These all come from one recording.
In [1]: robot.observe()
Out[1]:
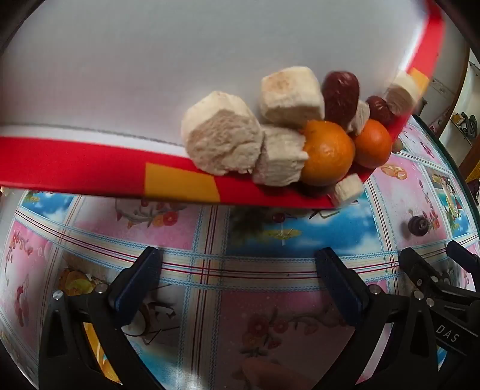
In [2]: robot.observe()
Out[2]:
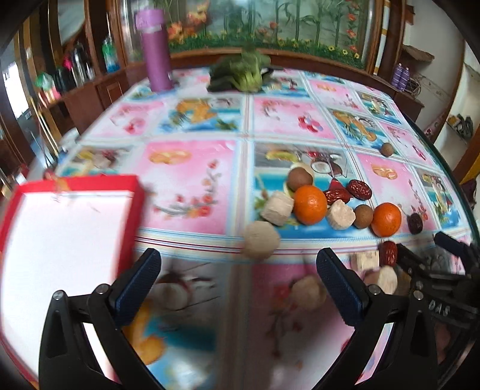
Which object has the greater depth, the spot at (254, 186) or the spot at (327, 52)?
the spot at (327, 52)
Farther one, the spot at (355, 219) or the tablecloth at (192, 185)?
the tablecloth at (192, 185)
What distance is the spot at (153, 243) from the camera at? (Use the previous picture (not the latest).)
approximately 4.6 inches
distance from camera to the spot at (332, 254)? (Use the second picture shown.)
approximately 3.8 inches
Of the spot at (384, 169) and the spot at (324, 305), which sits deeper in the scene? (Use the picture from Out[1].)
the spot at (384, 169)
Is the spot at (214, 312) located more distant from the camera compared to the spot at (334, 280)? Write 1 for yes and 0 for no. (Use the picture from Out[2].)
1
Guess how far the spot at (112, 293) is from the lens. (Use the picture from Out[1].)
approximately 2.4 inches
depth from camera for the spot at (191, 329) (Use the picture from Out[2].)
approximately 4.0 inches
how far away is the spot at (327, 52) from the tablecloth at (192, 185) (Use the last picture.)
approximately 54.1 inches
